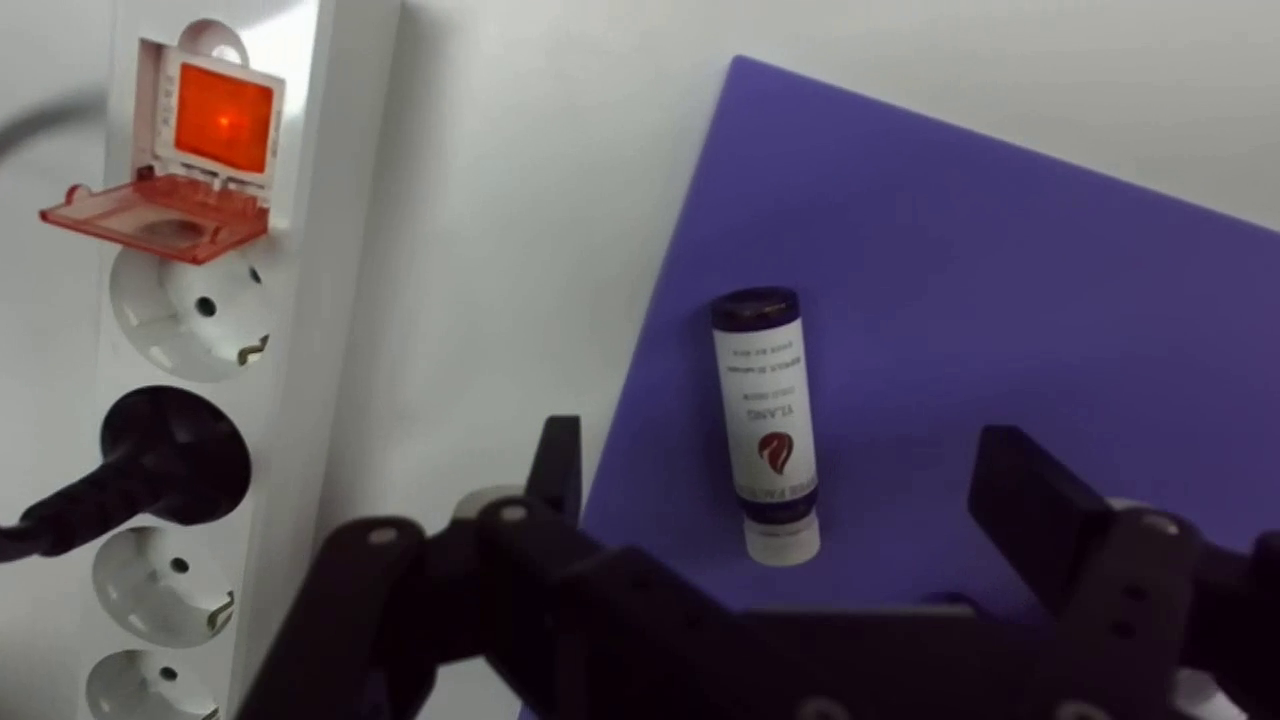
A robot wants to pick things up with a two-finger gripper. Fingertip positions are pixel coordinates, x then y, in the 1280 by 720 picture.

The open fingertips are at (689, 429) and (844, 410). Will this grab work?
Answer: Yes

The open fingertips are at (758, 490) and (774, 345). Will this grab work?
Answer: No

